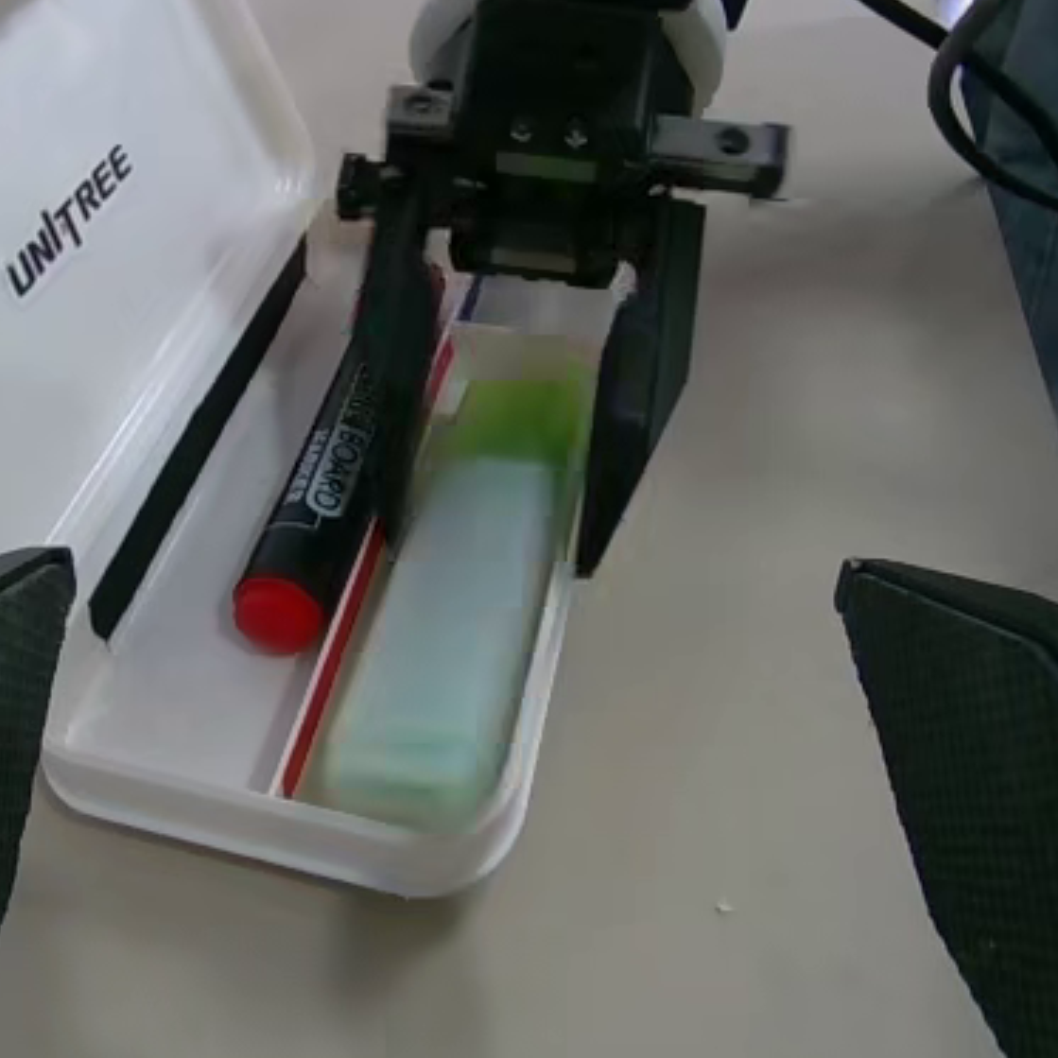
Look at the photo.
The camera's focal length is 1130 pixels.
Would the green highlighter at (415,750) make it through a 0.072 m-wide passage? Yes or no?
Yes

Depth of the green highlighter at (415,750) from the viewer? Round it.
Maybe 0.19 m.

